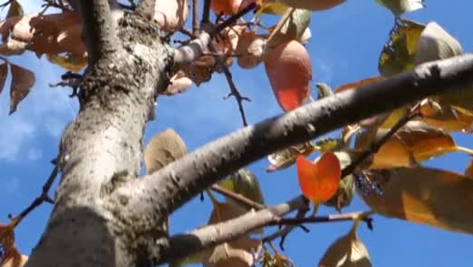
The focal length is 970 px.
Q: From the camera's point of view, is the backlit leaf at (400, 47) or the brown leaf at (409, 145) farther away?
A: Of the brown leaf at (409, 145) and the backlit leaf at (400, 47), the one farther from the camera is the backlit leaf.
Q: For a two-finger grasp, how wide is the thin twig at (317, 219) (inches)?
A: Edge to edge, the thin twig at (317, 219) spans 0.2 inches.
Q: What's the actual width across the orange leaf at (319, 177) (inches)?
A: From the image, the width of the orange leaf at (319, 177) is estimated at 1.9 inches.
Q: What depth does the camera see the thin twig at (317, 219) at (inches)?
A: The estimated depth of the thin twig at (317, 219) from the camera is 37.5 inches.
